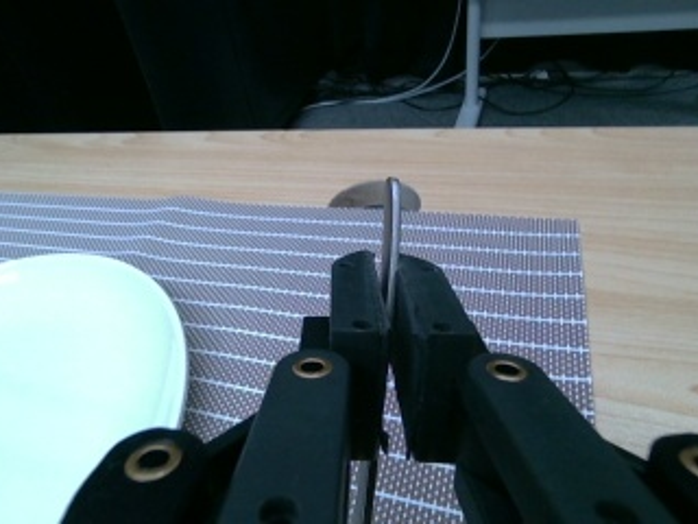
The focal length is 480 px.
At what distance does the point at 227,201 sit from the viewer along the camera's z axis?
0.919 feet

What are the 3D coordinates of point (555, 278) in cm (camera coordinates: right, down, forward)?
(8.5, 0.7, 19.6)

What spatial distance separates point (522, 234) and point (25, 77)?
142.8 centimetres

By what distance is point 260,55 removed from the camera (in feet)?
4.712

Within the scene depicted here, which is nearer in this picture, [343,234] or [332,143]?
[343,234]

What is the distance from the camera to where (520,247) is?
0.697ft

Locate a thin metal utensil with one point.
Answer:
[393, 223]

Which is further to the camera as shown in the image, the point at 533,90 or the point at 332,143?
the point at 533,90

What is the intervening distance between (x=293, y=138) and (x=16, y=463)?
23.9cm

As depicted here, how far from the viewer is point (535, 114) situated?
1528 mm

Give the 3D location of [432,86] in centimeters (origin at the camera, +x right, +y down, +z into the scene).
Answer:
(31.4, -65.8, 177.7)

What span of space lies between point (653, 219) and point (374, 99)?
1.694m

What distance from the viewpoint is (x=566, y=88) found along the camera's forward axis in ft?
5.339

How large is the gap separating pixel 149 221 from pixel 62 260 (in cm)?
5.8

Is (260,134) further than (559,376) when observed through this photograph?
Yes

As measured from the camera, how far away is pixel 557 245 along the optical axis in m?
0.210

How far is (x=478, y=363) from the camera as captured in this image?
72mm

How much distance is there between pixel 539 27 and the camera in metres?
1.383
